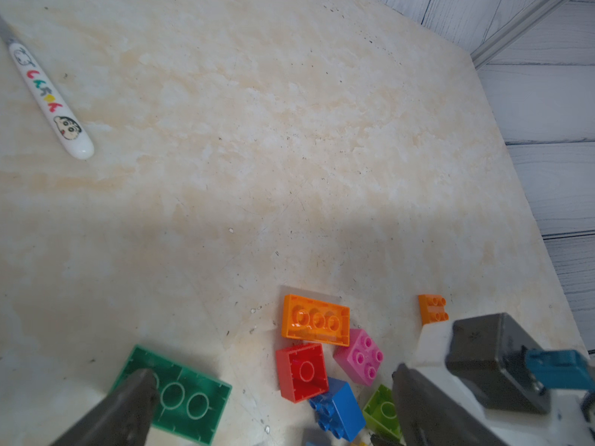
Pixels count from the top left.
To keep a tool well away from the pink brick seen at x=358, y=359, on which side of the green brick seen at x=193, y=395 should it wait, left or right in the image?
left
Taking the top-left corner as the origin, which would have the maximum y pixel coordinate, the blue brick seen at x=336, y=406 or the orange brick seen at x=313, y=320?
the blue brick
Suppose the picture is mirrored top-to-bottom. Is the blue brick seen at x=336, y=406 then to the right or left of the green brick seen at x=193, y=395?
right
